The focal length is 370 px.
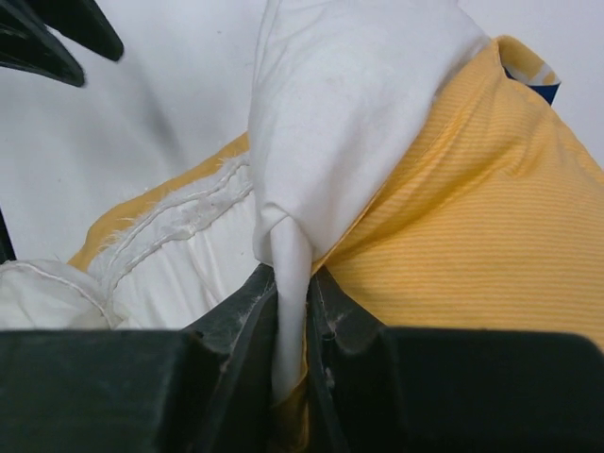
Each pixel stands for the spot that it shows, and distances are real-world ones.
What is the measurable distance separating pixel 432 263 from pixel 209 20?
15.34 inches

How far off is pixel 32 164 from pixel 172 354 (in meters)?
0.478

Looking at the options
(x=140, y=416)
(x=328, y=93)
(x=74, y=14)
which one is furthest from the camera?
(x=74, y=14)

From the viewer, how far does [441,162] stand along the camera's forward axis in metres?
0.167

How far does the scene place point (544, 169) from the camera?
0.191 metres

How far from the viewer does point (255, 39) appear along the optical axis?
1.330 ft

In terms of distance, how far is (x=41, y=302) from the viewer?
286 millimetres

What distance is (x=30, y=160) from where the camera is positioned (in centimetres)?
40.6

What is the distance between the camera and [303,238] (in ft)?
0.405

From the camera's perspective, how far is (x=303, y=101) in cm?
14.8

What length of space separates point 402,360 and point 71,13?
1.045 ft

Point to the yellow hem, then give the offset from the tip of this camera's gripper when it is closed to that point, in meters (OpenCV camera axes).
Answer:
(472,236), offset (0.086, -0.015, 0.024)

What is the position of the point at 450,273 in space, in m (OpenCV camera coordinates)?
(0.070, 0.020, 0.166)

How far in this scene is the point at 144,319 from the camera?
0.292 metres

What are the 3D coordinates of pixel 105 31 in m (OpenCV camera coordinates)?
(-0.138, -0.141, 0.257)

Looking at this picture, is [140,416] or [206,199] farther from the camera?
[206,199]

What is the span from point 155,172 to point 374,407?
1.306 feet

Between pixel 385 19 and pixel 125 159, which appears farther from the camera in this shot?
pixel 125 159
